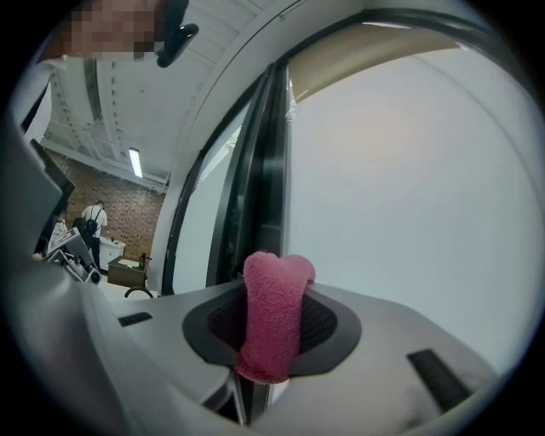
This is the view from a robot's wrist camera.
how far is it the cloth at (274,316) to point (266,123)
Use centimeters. I'd say 41.6 centimeters.
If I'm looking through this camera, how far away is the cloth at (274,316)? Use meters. The depth is 0.065 meters.
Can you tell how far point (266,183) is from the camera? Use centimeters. It's about 26.0 centimeters away.
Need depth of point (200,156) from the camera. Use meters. It's about 1.598 meters away.
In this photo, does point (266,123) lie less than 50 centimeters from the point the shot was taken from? Yes
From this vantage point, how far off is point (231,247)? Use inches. Roughly 8.8 inches.
